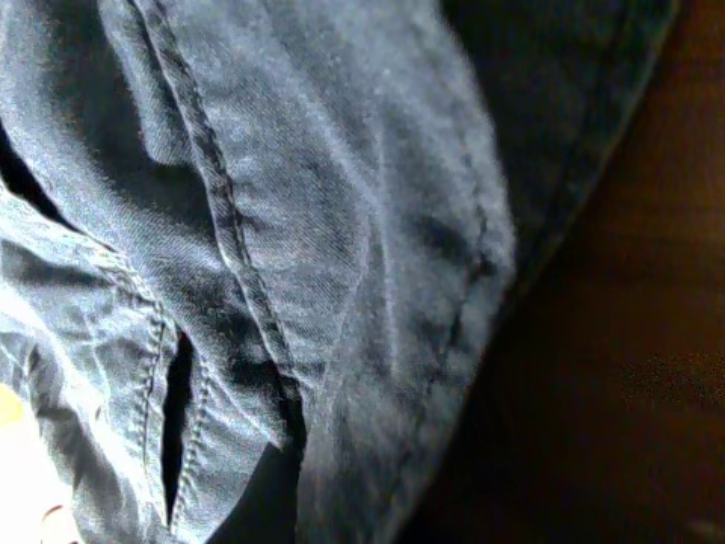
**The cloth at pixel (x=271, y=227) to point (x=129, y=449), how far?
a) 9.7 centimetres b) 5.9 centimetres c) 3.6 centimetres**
a

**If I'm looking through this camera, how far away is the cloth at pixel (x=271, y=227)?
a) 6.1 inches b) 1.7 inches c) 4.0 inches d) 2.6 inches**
c

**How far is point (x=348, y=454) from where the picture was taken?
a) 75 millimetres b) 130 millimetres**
a

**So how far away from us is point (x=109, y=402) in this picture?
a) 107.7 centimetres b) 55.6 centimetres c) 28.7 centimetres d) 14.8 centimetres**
d

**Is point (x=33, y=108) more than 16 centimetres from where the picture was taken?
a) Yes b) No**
b

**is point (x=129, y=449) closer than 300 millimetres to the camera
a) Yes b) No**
a

